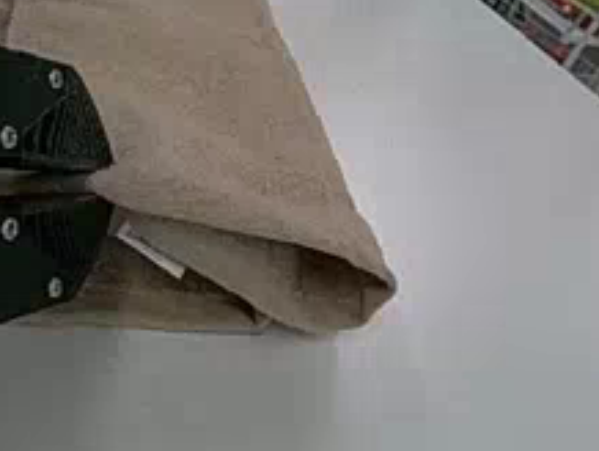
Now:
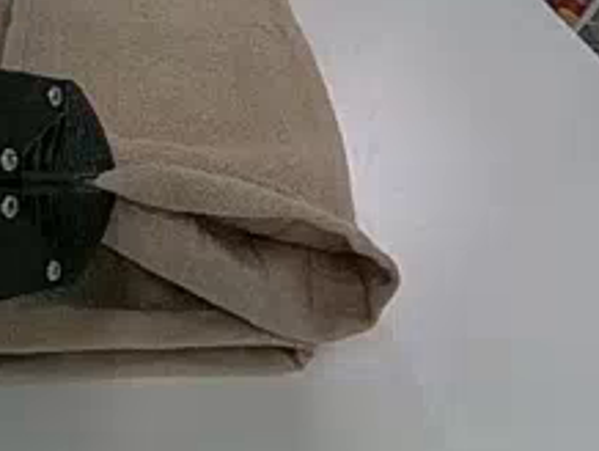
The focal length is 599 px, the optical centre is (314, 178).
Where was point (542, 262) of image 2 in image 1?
[561, 283]
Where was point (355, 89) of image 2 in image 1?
[357, 123]
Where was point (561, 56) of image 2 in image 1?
[552, 90]
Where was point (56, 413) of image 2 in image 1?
[72, 447]
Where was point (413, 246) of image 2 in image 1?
[430, 269]
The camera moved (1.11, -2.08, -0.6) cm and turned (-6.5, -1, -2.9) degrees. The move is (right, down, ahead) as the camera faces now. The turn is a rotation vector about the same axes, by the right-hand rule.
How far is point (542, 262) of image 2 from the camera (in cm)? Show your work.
In image 1: (561, 283)
Lens distortion: small
With the camera's turn undone = (561, 283) rotated by (6.5, 1, 2.9) degrees = (566, 227)
Shift in y = 227 - 262 = -35 px
Pixels from centre = 227 - 178 = 49 px
Depth = (focal length * move down - pixels from centre * move ahead) / shift = (599 * (-2.08) - 49 * (-0.6)) / (-35) = (-1245.92 - (-29.4)) / (-35) = -1216.52 / (-35) = 34.8 cm
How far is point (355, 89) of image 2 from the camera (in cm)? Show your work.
In image 1: (357, 123)
Lens distortion: small
With the camera's turn undone = (357, 123) rotated by (6.5, 1, 2.9) degrees = (373, 56)
Shift in y = 56 - 89 = -33 px
Pixels from centre = 56 - 178 = -122 px
Depth = (focal length * move down - pixels from centre * move ahead) / shift = (599 * (-2.08) - (-122) * (-0.6)) / (-33) = (-1245.92 - 73.2) / (-33) = -1319.12 / (-33) = 40.0 cm
